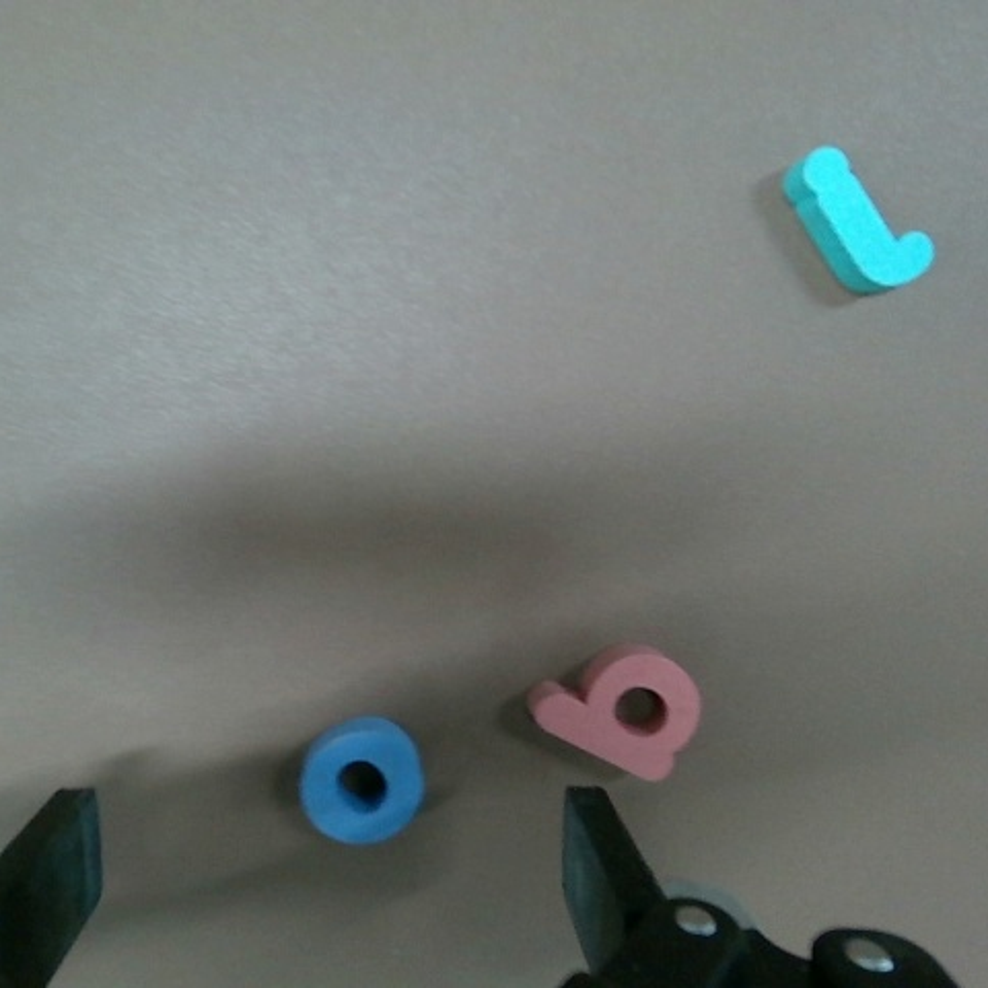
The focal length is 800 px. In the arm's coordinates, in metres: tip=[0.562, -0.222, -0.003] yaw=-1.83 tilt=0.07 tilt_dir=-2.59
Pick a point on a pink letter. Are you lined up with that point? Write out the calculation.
Pink letter: pixel (628, 713)
Where the gripper would land: (332, 804)
Gap right in the picture ≈ 0.066 m
Gap up in the picture ≈ 0.013 m
Picture right, in the arm's axes = (cos(yaw), sin(yaw)) = (cos(-1.83), sin(-1.83)) = (-0.256, -0.967)
Picture up, in the arm's axes = (-sin(yaw), cos(yaw)) = (0.967, -0.256)
Move = gap right * picture right + gap up * picture up = 0.066 * (-0.256, -0.967) + 0.013 * (0.967, -0.256) = (-0.004, -0.067) m
Target = tip + move = (0.562, -0.222) + (-0.004, -0.067) = (0.558, -0.289) m
Distance to move = sqrt((-0.004)^2 + (-0.067)^2) = 0.067 m
Lined up (within 0.02 m)? 0.067 >= 0.02, so no
